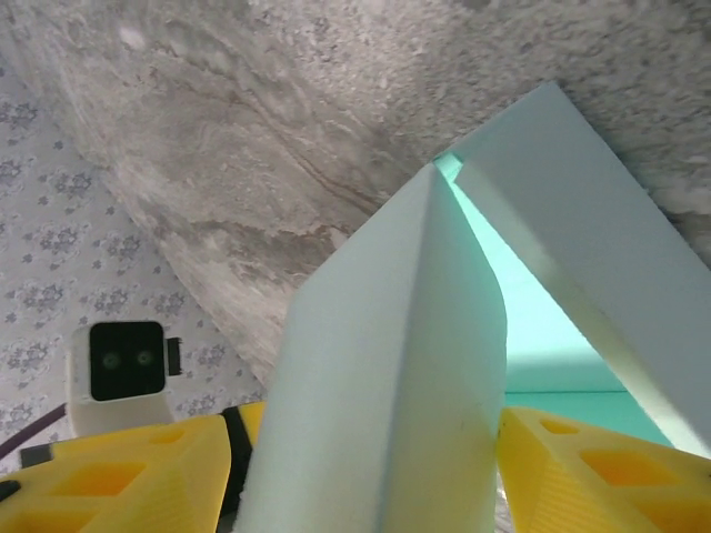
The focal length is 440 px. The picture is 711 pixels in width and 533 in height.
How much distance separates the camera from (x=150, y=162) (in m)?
0.393

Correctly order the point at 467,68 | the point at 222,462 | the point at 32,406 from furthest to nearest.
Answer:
the point at 32,406, the point at 467,68, the point at 222,462

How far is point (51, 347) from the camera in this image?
629mm

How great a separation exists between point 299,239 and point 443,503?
20.8 cm

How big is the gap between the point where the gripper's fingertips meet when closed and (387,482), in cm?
2.7

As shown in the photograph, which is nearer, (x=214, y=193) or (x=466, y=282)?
(x=466, y=282)

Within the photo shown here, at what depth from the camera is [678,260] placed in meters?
0.100

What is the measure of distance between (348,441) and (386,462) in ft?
0.048

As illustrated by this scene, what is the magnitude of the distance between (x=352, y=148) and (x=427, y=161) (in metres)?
0.038

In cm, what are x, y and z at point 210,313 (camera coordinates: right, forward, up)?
(-23.0, 68.1, -7.3)

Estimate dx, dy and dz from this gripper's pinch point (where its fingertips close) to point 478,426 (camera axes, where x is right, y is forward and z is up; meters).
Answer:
(0.024, -0.004, 0.002)

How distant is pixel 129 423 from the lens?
0.220 m

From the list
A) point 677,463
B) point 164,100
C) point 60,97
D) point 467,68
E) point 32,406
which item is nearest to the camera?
point 677,463

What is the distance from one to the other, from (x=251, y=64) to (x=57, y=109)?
1.618 ft

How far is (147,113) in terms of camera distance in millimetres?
320

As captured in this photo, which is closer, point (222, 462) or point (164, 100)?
point (222, 462)

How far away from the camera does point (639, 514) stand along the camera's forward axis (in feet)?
0.179

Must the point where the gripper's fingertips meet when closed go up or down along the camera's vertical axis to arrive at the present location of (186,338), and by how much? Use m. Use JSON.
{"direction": "down", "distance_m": 0.083}

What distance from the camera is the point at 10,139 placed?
60.8 cm

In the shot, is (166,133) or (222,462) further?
(166,133)

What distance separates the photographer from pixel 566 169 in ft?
0.311

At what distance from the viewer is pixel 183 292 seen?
0.723 metres

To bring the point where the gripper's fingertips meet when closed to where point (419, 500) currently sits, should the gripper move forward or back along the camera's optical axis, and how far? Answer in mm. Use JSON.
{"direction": "back", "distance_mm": 23}

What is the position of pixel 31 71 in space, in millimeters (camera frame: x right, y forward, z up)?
(-383, 506, 230)

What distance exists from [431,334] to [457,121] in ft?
0.256

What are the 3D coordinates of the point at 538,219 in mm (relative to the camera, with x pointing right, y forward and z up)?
(37, 88, 10)

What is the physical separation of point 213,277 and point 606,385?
0.431 metres
